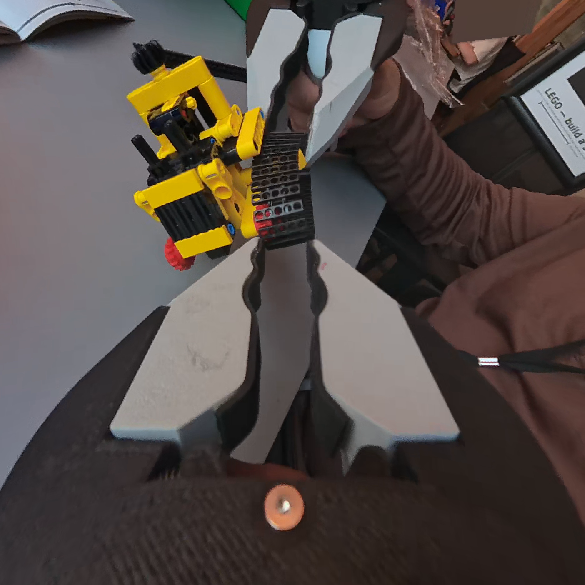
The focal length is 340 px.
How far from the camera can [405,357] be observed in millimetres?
81

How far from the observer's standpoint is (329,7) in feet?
0.63

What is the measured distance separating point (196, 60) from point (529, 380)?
1.069 feet

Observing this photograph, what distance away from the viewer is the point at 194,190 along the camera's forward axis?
12.9 cm

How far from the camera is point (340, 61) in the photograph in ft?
0.57

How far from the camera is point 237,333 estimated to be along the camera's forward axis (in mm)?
86

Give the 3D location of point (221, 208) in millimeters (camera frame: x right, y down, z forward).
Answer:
(-30, -36, 138)

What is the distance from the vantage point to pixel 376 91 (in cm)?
25.3

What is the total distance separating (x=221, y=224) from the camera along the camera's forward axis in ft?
0.46

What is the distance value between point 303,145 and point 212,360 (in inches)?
4.86

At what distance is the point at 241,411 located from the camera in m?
0.07

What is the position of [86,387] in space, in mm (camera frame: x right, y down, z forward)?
(-44, 20, 72)

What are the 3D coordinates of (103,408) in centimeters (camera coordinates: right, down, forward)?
(-3.8, 2.3, 6.8)

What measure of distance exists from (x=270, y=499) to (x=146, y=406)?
0.03 metres

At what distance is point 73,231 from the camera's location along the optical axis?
164 mm

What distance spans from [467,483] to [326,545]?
2.7 cm
